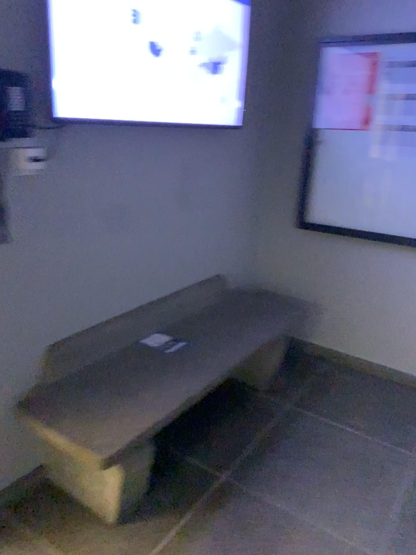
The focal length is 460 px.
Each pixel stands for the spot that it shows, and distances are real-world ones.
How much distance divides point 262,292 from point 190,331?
96 cm

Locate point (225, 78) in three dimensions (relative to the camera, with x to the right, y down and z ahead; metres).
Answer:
(0.10, -1.07, 2.54)

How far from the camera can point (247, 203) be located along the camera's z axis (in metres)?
3.11

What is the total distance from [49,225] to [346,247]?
1842mm

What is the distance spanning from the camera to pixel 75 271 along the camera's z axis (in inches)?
77.6

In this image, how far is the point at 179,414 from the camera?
242 centimetres

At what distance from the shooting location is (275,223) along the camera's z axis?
10.3ft

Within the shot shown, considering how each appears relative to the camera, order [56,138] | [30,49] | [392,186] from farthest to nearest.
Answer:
[392,186] → [56,138] → [30,49]

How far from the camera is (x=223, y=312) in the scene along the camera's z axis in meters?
2.69

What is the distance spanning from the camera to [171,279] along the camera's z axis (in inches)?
103

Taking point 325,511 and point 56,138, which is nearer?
point 56,138

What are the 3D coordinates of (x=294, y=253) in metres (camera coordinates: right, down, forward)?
(0.59, -0.12, 3.10)

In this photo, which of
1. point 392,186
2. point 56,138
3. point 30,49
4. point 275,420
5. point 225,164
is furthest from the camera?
point 225,164

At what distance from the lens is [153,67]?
79.0 inches

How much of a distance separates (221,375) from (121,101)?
49.5 inches

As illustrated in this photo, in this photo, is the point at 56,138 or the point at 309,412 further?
the point at 309,412

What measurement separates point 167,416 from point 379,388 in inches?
64.4

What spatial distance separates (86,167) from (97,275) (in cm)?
49

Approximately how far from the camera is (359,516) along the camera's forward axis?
188cm

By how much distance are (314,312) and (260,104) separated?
1.42 m

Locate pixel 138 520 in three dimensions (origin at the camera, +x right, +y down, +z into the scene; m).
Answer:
(-0.27, 0.98, 1.81)

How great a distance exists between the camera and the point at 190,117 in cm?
230

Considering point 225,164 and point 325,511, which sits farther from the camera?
point 225,164
